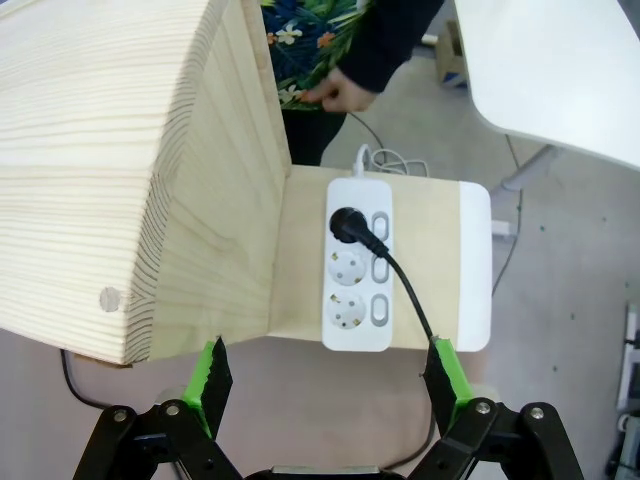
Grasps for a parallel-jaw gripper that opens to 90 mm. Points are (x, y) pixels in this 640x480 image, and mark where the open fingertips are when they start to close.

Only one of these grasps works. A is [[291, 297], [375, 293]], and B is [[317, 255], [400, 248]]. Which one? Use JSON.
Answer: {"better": "B", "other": "off_balance"}

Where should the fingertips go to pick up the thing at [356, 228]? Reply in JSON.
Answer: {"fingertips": [[316, 249], [401, 244]]}

